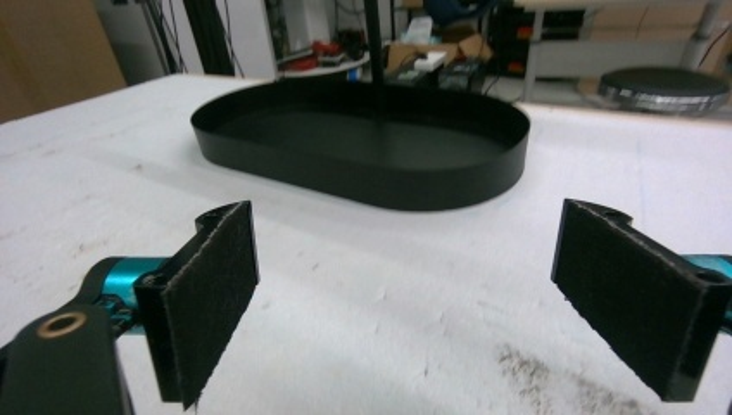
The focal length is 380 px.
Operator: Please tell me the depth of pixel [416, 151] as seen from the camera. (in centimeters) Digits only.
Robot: 30.5
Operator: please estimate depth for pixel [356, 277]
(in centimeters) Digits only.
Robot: 19.2
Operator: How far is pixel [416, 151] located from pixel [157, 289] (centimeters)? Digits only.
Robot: 26.2
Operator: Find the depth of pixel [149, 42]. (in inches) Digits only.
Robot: 77.8
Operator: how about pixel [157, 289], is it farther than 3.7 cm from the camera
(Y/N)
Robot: Y.
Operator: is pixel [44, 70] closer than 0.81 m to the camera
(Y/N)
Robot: N.
